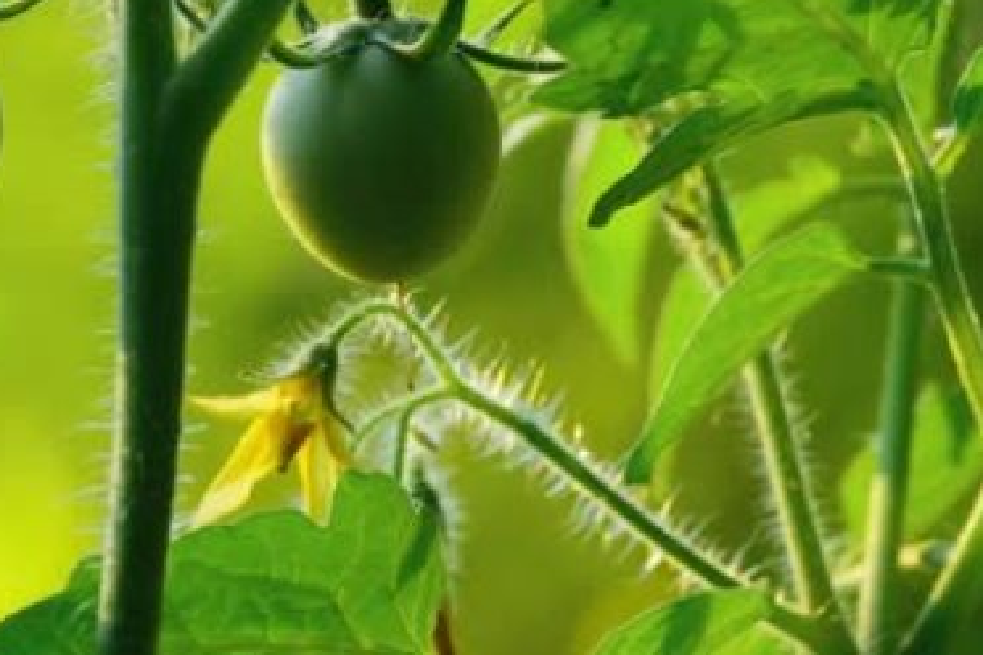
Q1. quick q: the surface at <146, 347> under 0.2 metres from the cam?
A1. no

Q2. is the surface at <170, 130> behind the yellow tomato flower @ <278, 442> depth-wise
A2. no

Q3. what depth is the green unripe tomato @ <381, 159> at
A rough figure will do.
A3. about 48 centimetres

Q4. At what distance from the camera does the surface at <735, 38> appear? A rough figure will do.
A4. about 48 centimetres

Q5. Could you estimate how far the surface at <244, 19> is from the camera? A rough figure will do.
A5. about 44 centimetres

